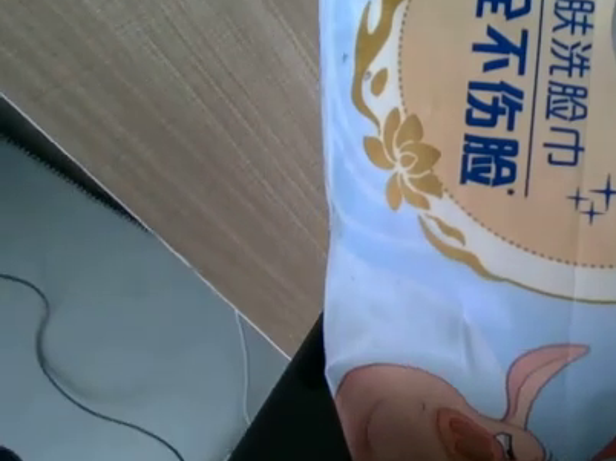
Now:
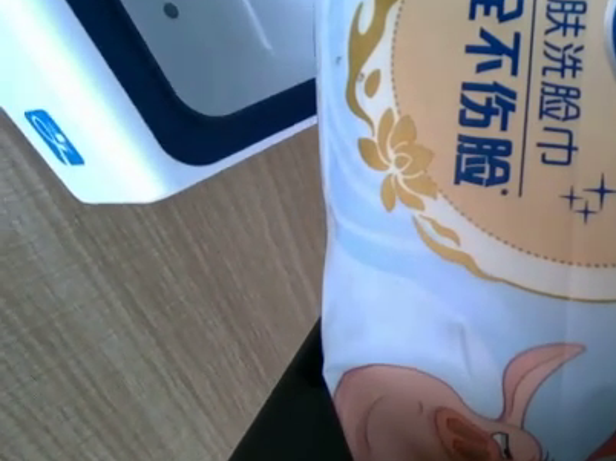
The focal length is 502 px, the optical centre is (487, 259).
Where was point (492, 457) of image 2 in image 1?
moved
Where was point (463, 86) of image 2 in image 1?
moved
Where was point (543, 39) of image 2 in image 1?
moved
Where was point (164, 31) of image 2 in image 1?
out of view
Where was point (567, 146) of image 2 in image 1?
moved
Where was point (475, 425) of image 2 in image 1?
moved
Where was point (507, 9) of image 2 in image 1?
moved
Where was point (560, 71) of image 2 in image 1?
moved
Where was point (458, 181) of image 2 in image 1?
moved
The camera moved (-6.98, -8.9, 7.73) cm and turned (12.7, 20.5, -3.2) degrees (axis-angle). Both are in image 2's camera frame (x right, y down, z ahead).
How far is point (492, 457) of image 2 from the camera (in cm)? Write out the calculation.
Match in image 1: it moved, so can't triangulate
Depth ≈ 7.2 cm
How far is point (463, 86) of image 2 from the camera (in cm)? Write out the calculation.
Match in image 1: it moved, so can't triangulate
Depth ≈ 6.2 cm
